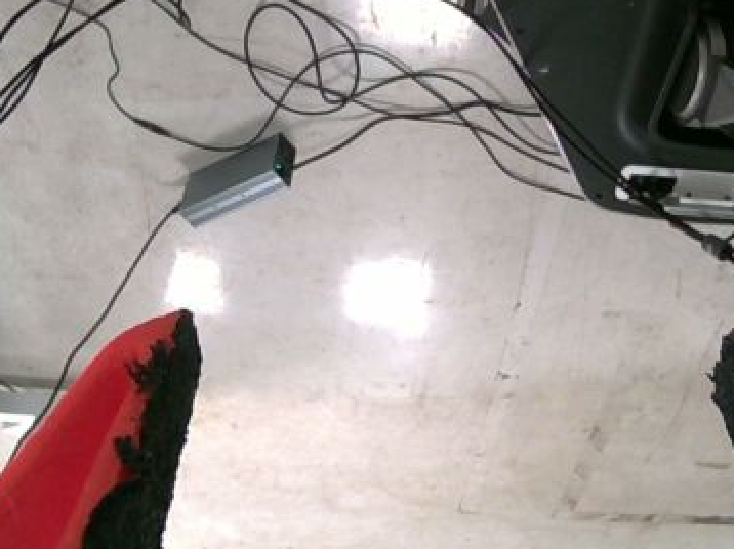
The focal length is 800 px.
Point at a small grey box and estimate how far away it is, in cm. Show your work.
Location: (255, 173)
Edge pixels: (183, 203), (294, 155)
Size in pixels = √((294 - 183)² + (203 - 155)²) = 121 px
True size ≈ 21.0 cm
Depth = focal length · true size / size in pixels = 800 · 21.0 / 121 = 138.8 cm
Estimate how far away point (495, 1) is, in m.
0.88
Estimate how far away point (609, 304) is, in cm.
167.0
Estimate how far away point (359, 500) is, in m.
2.27
